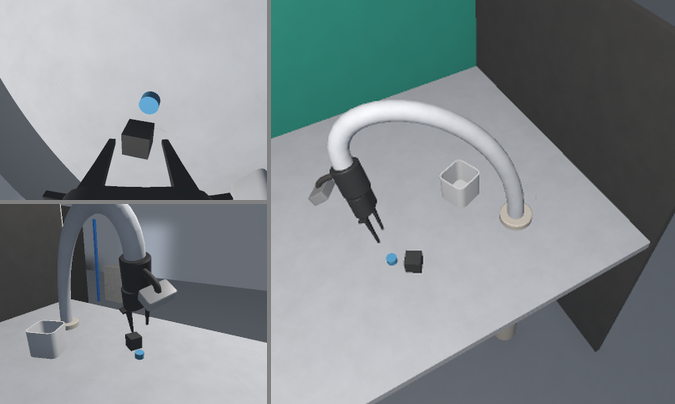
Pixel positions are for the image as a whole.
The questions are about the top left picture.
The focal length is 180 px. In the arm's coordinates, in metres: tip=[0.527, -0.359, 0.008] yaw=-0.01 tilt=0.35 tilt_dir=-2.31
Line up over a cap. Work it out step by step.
Cap: pixel (150, 103)
Spot straight below the gripper: (156, 93)
Gap right in the picture ≈ -0.006 m
Gap up in the picture ≈ -0.008 m
Picture right, in the arm's axes = (cos(yaw), sin(yaw)) = (cos(-0.01), sin(-0.01)) = (1.000, -0.010)
Picture up, in the arm's axes = (-sin(yaw), cos(yaw)) = (0.010, 1.000)
Move = gap right × picture right + gap up × picture up = -0.006 × (1.000, -0.010) + (-0.008) × (0.010, 1.000) = (-0.006, -0.008) m
New position = tip + move = (0.527, -0.359) + (-0.006, -0.008) = (0.521, -0.367) m
Length of the move = √((-0.006)² + (-0.008)²) = 0.010 m
Lined up to begin with (within 0.02 m)? 0.010 < 0.02, so yes
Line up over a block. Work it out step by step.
Block: pixel (137, 139)
Spot straight below the gripper: (156, 93)
Gap right in the picture ≈ -0.017 m
Gap up in the picture ≈ -0.054 m
Picture right, in the arm's axes = (cos(yaw), sin(yaw)) = (cos(-0.01), sin(-0.01)) = (1.000, -0.010)
Picture up, in the arm's axes = (-sin(yaw), cos(yaw)) = (0.010, 1.000)
Move = gap right × picture right + gap up × picture up = -0.017 × (1.000, -0.010) + (-0.054) × (0.010, 1.000) = (-0.018, -0.054) m
New position = tip + move = (0.527, -0.359) + (-0.018, -0.054) = (0.509, -0.413) m
Length of the move = √((-0.018)² + (-0.054)²) = 0.057 m
Lined up to begin with (within 0.02 m)? 0.057 ≥ 0.02, so no
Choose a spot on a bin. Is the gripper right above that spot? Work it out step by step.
Bin: pixel (255, 199)
Spot straight below the gripper: (156, 93)
Gap right in the picture ≈ 0.194 m
Gap up in the picture ≈ -0.140 m
Picture right, in the arm's axes = (cos(yaw), sin(yaw)) = (cos(-0.01), sin(-0.01)) = (1.000, -0.010)
Picture up, in the arm's axes = (-sin(yaw), cos(yaw)) = (0.010, 1.000)
Move = gap right × picture right + gap up × picture up = 0.194 × (1.000, -0.010) + (-0.140) × (0.010, 1.000) = (0.193, -0.142) m
New position = tip + move = (0.527, -0.359) + (0.193, -0.142) = (0.720, -0.501) m
Length of the move = √(0.193² + (-0.142)²) = 0.240 m
Lined up (within 0.02 m)? 0.240 ≥ 0.02, so no
